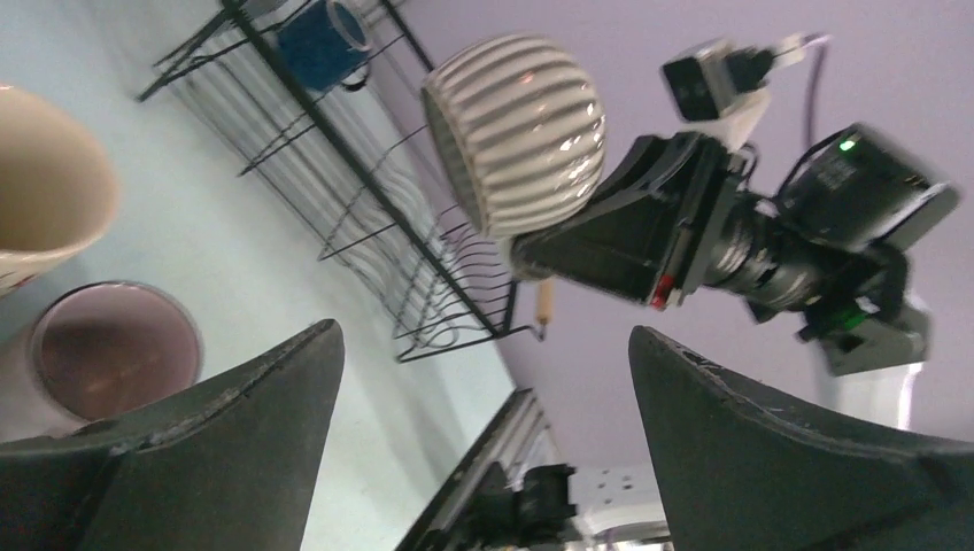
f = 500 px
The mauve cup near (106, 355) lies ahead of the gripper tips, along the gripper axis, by 9 centimeters.
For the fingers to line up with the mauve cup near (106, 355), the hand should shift 26 centimeters to the left.
